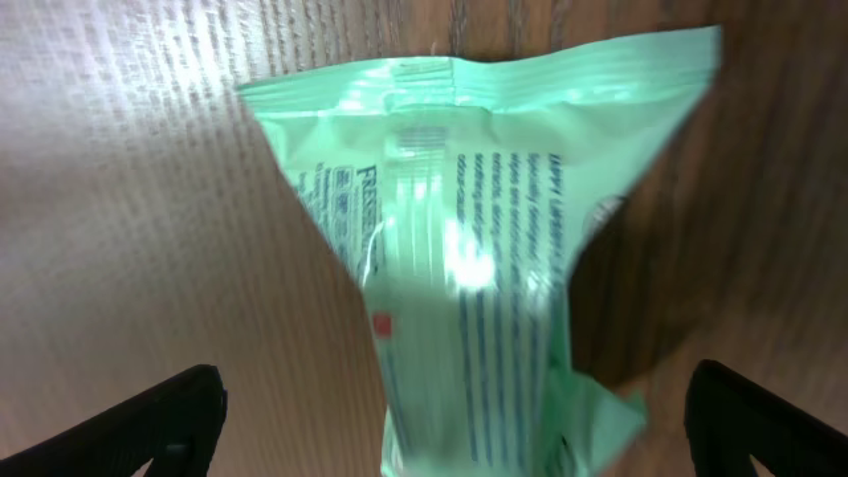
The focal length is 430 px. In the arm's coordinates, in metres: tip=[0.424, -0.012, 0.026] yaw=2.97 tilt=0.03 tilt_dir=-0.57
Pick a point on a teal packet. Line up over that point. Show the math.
Teal packet: at (464, 163)
Going straight down, the gripper lands at: (423, 391)
Gap right in the image ≈ 0.007 m
Gap up in the image ≈ 0.051 m
Image right, in the arm's axes = (cos(yaw), sin(yaw)) = (cos(2.97), sin(2.97)) = (-0.985, 0.171)
Image up, in the arm's axes = (-sin(yaw), cos(yaw)) = (-0.171, -0.985)
Move = gap right × image right + gap up × image up = 0.007 × (-0.985, 0.171) + 0.051 × (-0.171, -0.985) = (-0.016, -0.049) m
Target = tip + move = (0.424, -0.012) + (-0.016, -0.049) = (0.408, -0.061) m
Distance to move = √((-0.016)² + (-0.049)²) = 0.052 m
Lined up to begin with (within 0.02 m)? 0.052 ≥ 0.02, so no
